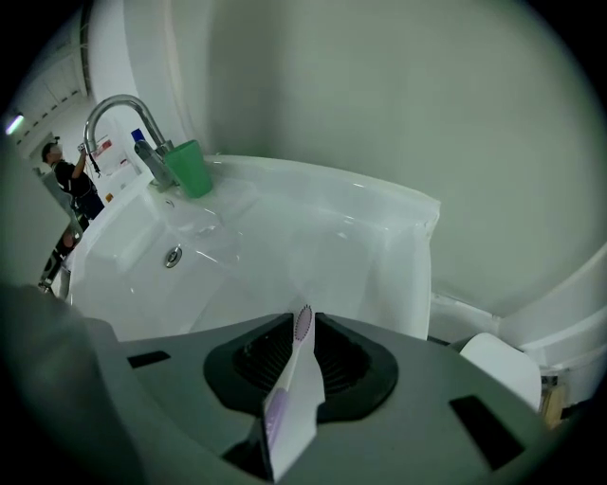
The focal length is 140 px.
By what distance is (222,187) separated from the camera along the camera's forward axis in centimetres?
24.3

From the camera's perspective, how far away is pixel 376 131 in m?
0.208

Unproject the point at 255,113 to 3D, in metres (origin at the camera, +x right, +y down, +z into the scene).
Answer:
(-0.120, -0.320, 0.273)

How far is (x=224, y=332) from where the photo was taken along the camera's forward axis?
2.60 inches

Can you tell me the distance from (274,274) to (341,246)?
9.1 cm

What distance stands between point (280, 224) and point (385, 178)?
242mm

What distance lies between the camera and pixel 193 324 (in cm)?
22.3

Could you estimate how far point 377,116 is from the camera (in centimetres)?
18.8

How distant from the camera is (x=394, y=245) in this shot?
162 mm

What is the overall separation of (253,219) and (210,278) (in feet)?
0.602

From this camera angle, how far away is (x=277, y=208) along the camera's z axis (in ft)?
0.720

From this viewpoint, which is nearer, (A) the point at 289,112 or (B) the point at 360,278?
(B) the point at 360,278

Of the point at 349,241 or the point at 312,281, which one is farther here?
the point at 349,241

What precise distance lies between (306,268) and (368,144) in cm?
26.1

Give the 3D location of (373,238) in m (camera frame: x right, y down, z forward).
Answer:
(0.091, -0.005, 0.178)

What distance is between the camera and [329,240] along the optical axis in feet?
0.604

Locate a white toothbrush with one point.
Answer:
(288, 393)

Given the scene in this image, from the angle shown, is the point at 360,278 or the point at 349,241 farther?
the point at 349,241
